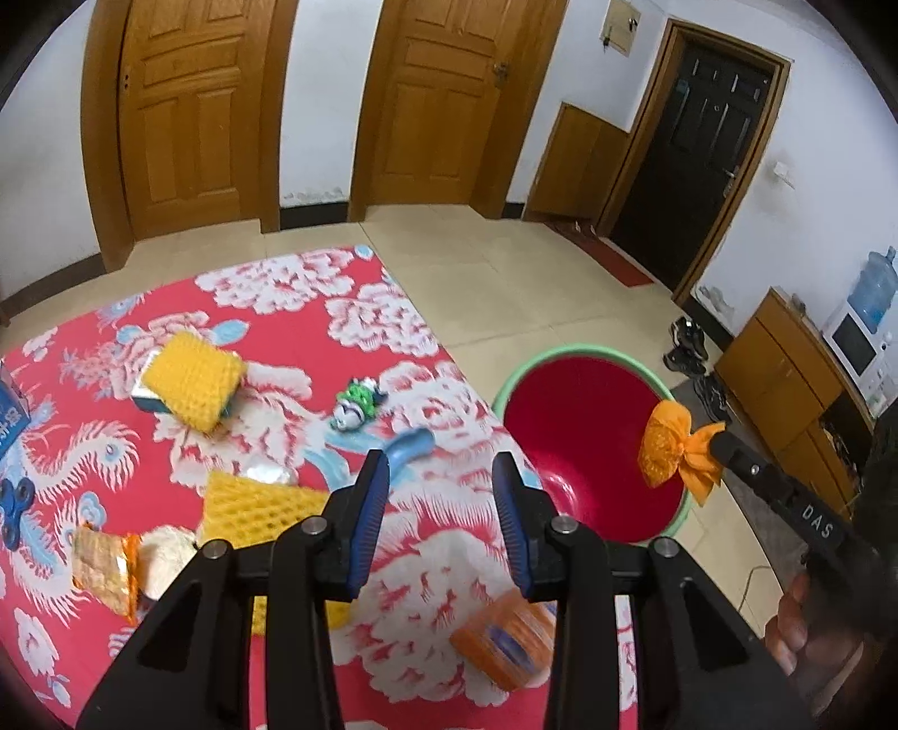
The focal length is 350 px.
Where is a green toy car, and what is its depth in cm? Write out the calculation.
Pixel: (357, 402)
Endpoints: (341, 392), (370, 420)
Size in pixels = √((370 - 341)² + (420 - 392)²) = 40 px
Real size ≈ 2.8 cm
Distance from the camera = focal length · real size / size in pixels = 350 · 2.8 / 40 = 24.5 cm
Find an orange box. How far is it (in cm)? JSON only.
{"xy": [504, 639], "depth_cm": 13.0}
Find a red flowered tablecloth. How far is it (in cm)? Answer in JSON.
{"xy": [348, 315], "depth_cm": 31.6}
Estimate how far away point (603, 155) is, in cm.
189.5
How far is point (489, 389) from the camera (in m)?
1.054
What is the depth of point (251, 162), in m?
1.266
